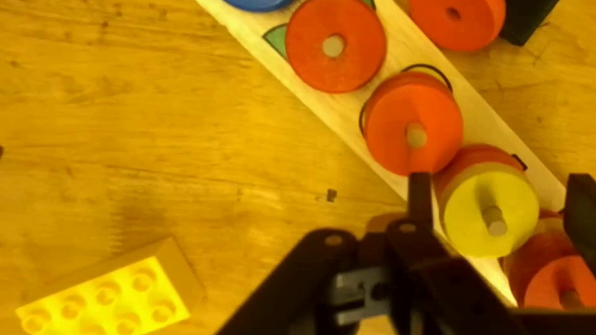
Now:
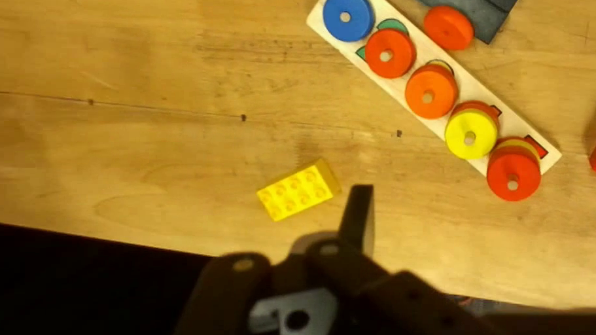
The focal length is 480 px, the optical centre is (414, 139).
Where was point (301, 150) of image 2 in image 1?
[126, 220]
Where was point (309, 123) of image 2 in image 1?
[149, 169]
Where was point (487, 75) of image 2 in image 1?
[502, 101]
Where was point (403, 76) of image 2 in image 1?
[359, 90]
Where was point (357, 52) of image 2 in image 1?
[267, 34]
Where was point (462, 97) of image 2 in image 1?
[466, 138]
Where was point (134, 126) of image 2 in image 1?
out of view
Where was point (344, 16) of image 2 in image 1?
out of view
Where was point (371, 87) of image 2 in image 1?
[288, 107]
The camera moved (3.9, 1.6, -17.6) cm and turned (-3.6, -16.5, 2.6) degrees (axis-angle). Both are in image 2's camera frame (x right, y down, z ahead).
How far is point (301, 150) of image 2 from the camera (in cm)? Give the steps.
Match in image 1: (126, 220)
Lens distortion: small
Corrected for the turn = (126, 220) rotated by (3.6, 16.5, -2.6) degrees = (294, 190)
Disparity in y = 190 - 150 = 40 px
Pixels from centre = 190 - 139 = 51 px
Depth = (focal length * move down - pixels from centre * move ahead) / disparity = (480 * 1.6 - 51 * (-17.6)) / 40 = (768 - (-897.6)) / 40 = 1665.6 / 40 = 41.6 cm
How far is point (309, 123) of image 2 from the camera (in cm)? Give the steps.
Match in image 1: (149, 169)
Lens distortion: small
Corrected for the turn = (149, 169) rotated by (3.6, 16.5, -2.6) degrees = (310, 145)
Disparity in y = 145 - 123 = 22 px
Pixels from centre = 145 - 139 = 6 px
Depth = (focal length * move down - pixels from centre * move ahead) / disparity = (480 * 1.6 - 6 * (-17.6)) / 22 = (768 - (-105.6)) / 22 = 873.6 / 22 = 39.7 cm
